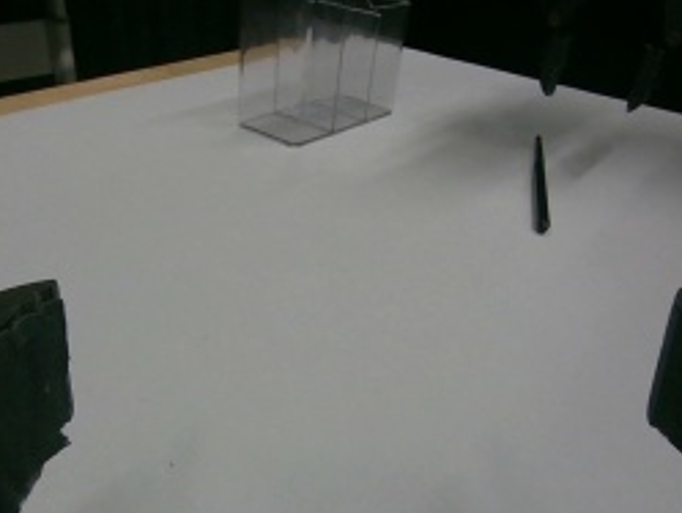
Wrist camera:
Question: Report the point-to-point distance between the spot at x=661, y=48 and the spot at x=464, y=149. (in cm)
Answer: 13.8 cm

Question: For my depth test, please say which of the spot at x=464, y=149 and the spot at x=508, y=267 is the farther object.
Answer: the spot at x=464, y=149

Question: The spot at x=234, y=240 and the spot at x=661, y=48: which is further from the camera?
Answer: the spot at x=661, y=48

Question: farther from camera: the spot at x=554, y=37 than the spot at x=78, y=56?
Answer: no

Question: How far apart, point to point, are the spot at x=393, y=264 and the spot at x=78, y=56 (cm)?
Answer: 198.0 cm

